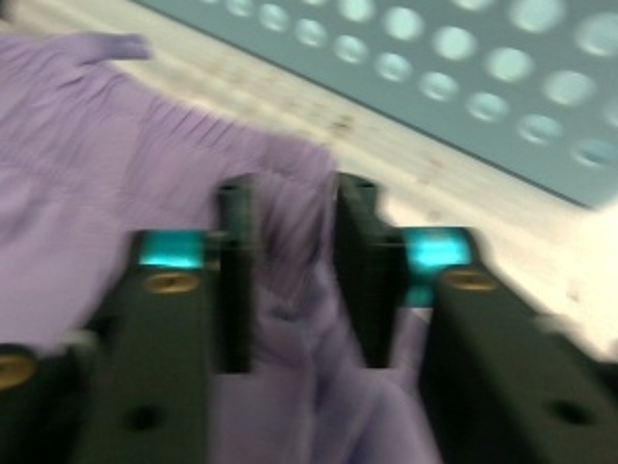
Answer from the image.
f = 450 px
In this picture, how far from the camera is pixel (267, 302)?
Estimated at 4.0 in.
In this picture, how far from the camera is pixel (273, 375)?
Estimated at 3.7 in.
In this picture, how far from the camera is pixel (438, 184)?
Estimated at 5.9 in.
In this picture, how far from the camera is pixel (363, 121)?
Estimated at 6.4 in.
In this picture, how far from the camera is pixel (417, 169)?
Estimated at 6.0 in.
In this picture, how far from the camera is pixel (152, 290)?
Estimated at 2.6 in.
